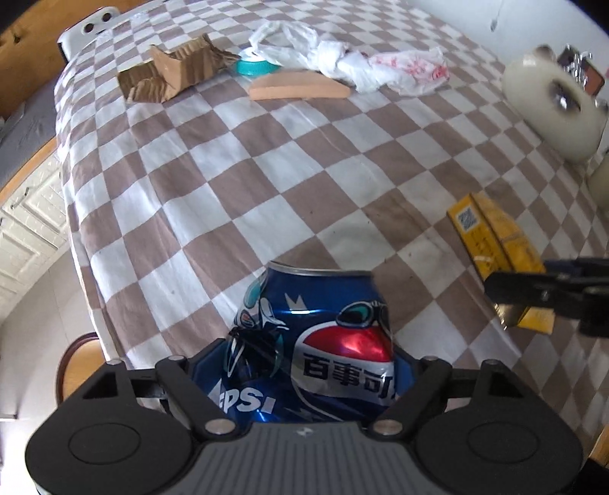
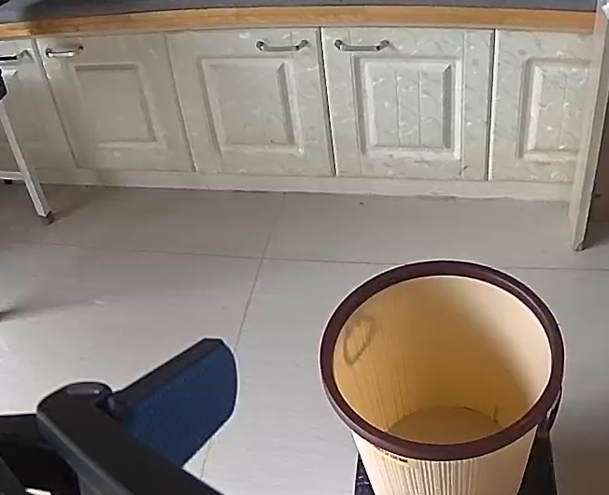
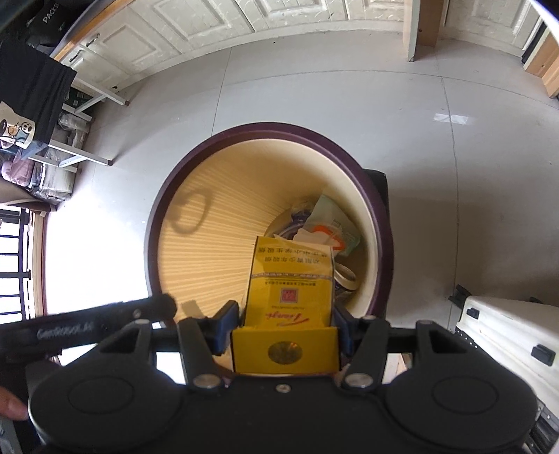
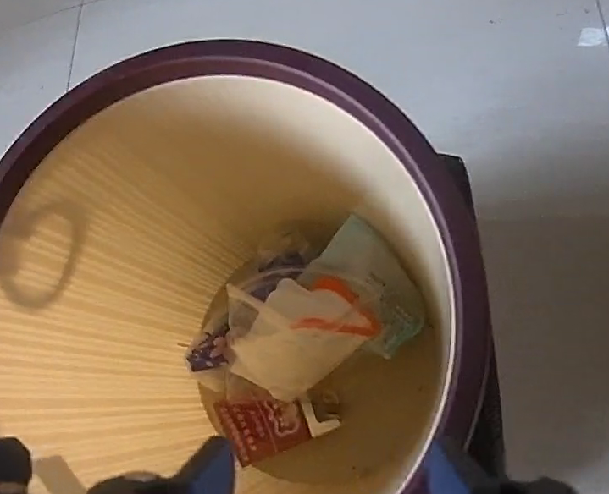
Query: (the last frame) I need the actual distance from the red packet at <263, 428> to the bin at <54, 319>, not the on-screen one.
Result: 19.0 cm.
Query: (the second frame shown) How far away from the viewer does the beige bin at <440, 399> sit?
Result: 89.7 cm.
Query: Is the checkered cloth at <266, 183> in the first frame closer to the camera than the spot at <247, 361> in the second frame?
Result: Yes.
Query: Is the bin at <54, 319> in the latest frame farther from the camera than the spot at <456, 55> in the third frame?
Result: No.
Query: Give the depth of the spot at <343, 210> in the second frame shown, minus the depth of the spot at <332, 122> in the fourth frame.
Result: 132.2 cm.
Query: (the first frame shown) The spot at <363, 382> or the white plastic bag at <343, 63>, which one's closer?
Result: The spot at <363, 382>.
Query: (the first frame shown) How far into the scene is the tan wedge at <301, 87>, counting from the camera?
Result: 21.0 cm.
